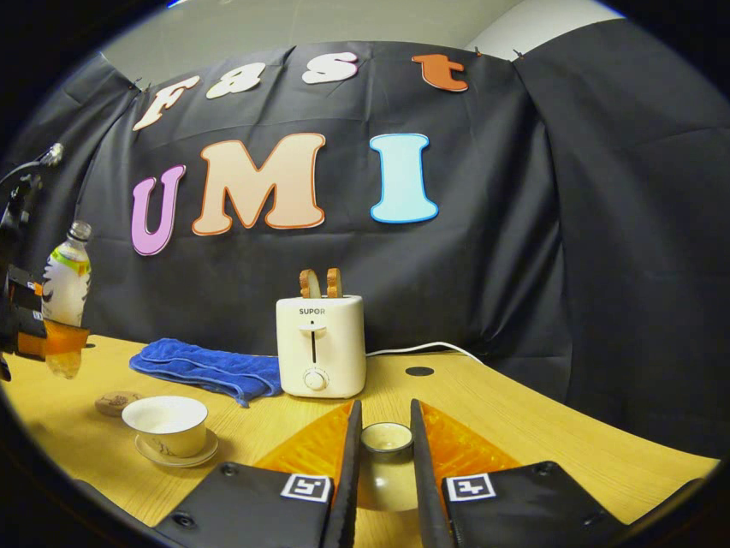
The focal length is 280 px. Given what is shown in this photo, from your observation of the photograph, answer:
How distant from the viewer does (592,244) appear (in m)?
0.515

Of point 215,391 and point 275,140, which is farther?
point 275,140

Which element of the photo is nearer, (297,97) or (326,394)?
(326,394)

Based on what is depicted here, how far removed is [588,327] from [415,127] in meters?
0.822

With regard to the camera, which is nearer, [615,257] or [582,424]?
[582,424]

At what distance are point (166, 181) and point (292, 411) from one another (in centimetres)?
90.7

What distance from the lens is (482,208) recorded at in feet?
2.216

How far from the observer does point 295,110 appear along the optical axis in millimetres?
744

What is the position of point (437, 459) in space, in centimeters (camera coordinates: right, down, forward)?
(2.5, 7.8, 7.8)

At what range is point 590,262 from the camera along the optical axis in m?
0.523

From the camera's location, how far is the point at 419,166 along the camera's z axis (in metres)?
0.728

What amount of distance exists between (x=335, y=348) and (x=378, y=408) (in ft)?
0.394

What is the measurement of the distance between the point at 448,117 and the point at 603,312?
795mm

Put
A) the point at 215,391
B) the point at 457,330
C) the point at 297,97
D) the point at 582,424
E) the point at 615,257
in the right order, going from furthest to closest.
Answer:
the point at 297,97 → the point at 457,330 → the point at 615,257 → the point at 215,391 → the point at 582,424

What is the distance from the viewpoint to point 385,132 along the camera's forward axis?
750 millimetres

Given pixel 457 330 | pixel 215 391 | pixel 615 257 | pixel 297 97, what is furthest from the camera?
pixel 297 97

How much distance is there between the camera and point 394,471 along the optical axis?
9.1cm

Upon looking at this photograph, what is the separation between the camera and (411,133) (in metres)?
0.741

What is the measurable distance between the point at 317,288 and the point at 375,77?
34.74 inches

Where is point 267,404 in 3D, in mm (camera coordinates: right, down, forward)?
(-154, 224, 362)

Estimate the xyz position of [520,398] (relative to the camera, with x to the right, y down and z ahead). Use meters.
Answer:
(0.229, 0.211, 0.324)

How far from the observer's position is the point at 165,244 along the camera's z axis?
0.720 m

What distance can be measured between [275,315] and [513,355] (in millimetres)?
682
